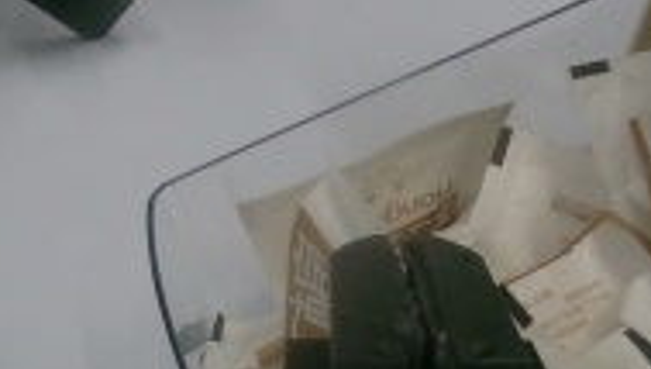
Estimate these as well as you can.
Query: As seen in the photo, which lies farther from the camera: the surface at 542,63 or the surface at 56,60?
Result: The surface at 56,60
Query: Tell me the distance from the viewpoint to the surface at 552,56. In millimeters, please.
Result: ~183 mm
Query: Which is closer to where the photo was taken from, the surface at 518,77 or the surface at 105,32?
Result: The surface at 518,77
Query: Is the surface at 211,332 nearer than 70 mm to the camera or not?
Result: No
